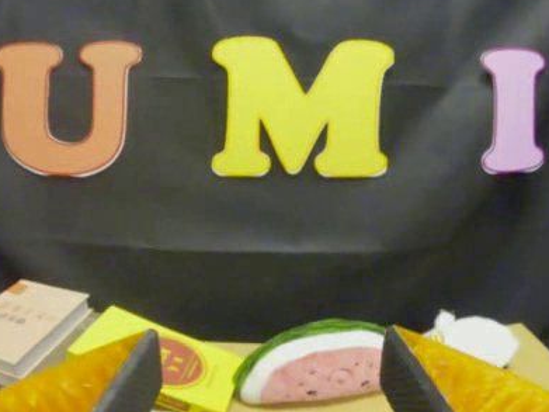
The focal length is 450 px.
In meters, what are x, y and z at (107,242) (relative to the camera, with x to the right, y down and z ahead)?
(-0.319, 0.088, 0.829)

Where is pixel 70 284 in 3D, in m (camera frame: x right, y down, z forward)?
(-0.411, 0.196, 0.848)

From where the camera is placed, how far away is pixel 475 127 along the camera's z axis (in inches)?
31.45

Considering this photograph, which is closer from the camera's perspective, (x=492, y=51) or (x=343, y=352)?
(x=343, y=352)

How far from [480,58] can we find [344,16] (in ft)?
0.948

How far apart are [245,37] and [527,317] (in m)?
0.935

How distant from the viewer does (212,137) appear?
0.792 metres

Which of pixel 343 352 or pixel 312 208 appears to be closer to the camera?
pixel 343 352

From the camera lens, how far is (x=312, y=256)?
842 millimetres

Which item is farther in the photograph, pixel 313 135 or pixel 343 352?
pixel 313 135

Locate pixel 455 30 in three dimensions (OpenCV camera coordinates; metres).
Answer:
(0.351, -0.377, 0.758)

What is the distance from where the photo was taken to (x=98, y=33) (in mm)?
738

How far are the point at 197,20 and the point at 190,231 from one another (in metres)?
0.440

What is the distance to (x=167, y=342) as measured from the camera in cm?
62.2

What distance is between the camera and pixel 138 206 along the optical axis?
81.5 centimetres

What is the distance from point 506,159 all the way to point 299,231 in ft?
1.456

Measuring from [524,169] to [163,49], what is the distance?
760 millimetres

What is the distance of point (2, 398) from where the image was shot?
88mm

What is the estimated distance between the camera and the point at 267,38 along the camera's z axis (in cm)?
75.1

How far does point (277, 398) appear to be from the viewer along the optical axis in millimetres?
557

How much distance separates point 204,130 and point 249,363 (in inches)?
18.02
